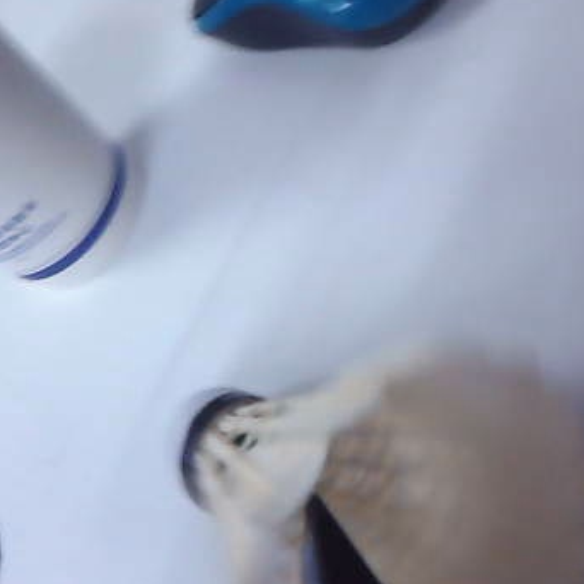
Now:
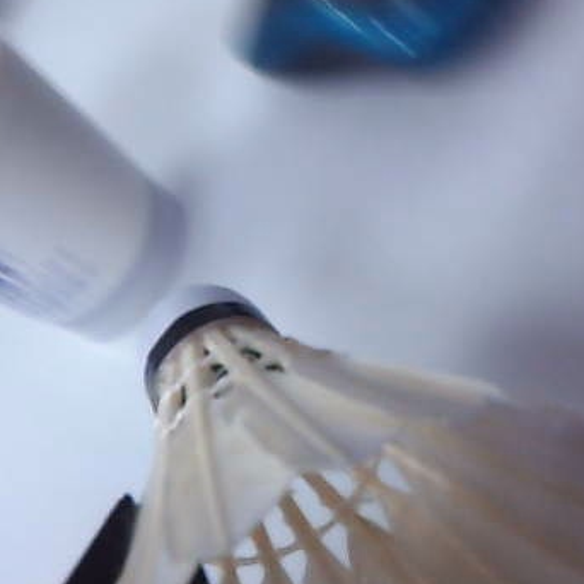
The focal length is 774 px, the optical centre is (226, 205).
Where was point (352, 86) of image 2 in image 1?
[304, 58]
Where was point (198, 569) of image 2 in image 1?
on the gripper
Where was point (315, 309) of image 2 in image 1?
[262, 265]
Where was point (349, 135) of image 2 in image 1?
[299, 104]
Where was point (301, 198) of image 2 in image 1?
[252, 162]
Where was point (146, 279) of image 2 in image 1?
[101, 234]
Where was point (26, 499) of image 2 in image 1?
out of view
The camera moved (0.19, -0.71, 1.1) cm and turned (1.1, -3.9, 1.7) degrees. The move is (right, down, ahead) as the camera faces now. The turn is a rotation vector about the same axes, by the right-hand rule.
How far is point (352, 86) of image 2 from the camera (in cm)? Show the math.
Match in image 1: (304, 58)
Lens distortion: small
Without the rotation = (304, 58) rotated by (-1.1, 3.9, -1.7) degrees = (353, 69)
Shift in y = 69 - 86 = -17 px
Pixels from centre = 69 - 205 = -136 px
Depth = (focal length * move down - pixels from centre * move ahead) / shift = (774 * (-0.71) - (-136) * 1.1) / (-17) = (-549.54 - (-149.6)) / (-17) = -399.94 / (-17) = 23.5 cm
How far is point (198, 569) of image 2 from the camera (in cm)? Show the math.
Match in image 1: it moves with the camera, so can't triangulate
Estimated depth ~ 8.1 cm
